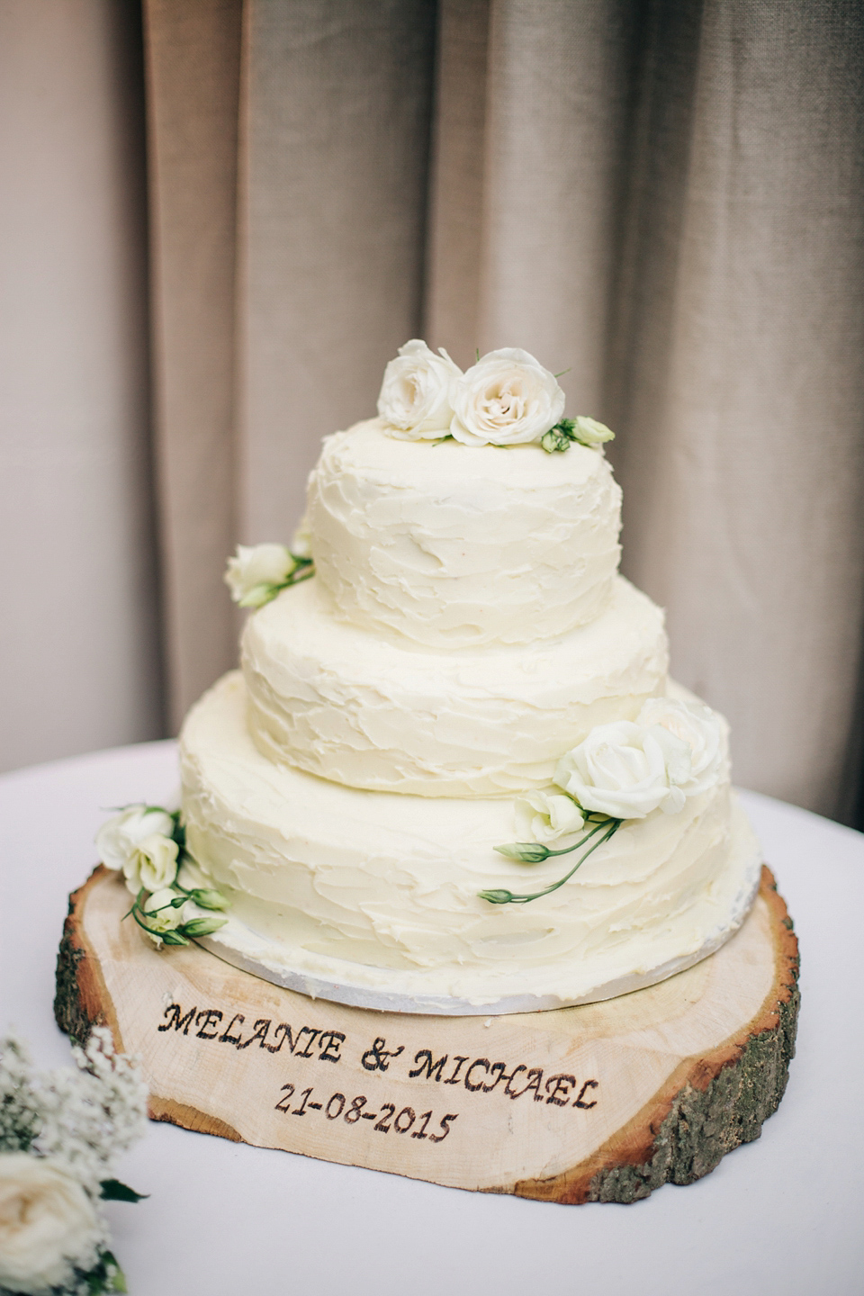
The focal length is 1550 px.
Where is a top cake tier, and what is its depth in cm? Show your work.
Position in the image: (463, 535)
Edges: (307, 517), (618, 553)
Span in the image = √((618 - 307)² + (553 - 517)²) = 313 px
Actual span ≈ 15.8 cm
Distance = focal length · actual span / span in the image = 1550 · 15.8 / 313 = 78.2 cm
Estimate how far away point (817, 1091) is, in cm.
79.8
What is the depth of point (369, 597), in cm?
79.6
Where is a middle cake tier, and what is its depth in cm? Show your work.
Position in the image: (441, 697)
Edges: (250, 706), (662, 689)
Span in the image = √((662 - 250)² + (706 - 689)²) = 412 px
Actual span ≈ 20.9 cm
Distance = focal length · actual span / span in the image = 1550 · 20.9 / 412 = 78.6 cm
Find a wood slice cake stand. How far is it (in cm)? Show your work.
Position in the image: (454, 1069)
Edges: (59, 1022), (785, 1085)
Span in the image = √((785 - 59)² + (1085 - 1022)²) = 729 px
Actual span ≈ 35.8 cm
Distance = focal length · actual span / span in the image = 1550 · 35.8 / 729 = 76.1 cm
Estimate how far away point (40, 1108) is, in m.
0.685
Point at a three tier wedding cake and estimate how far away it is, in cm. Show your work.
Position in the image: (462, 724)
Edges: (425, 346), (487, 1010)
Span in the image = √((487 - 425)² + (1010 - 346)²) = 667 px
Actual span ≈ 33.8 cm
Distance = focal length · actual span / span in the image = 1550 · 33.8 / 667 = 78.5 cm
